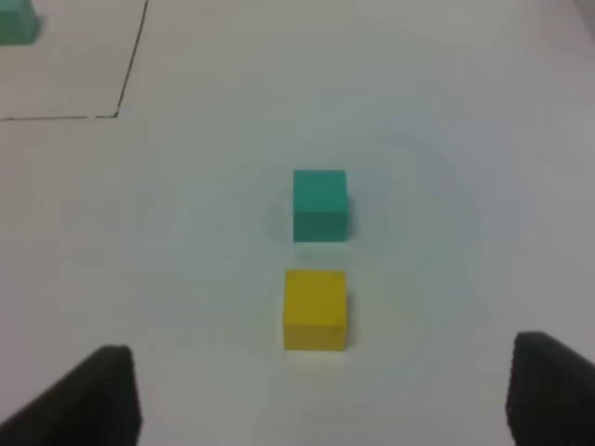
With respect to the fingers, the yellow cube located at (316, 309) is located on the right.
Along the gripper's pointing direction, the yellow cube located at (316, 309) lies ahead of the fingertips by 21.1 centimeters.
